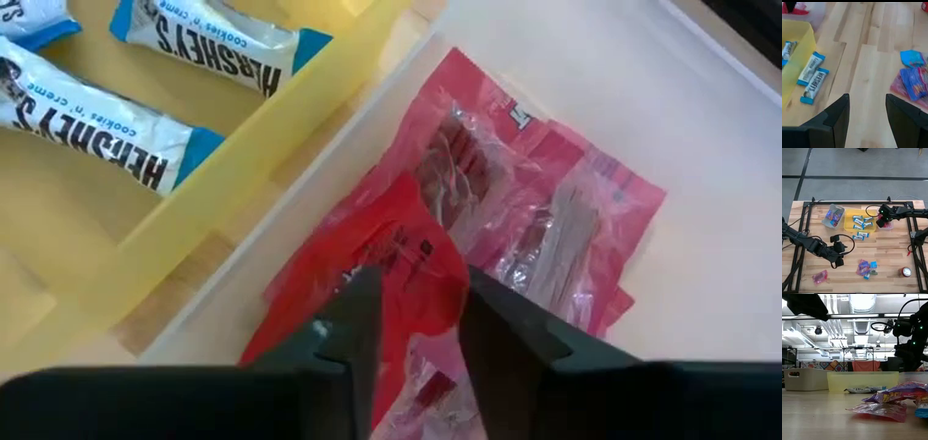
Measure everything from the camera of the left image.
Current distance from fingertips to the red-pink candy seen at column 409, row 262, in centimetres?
roughly 0.9 cm
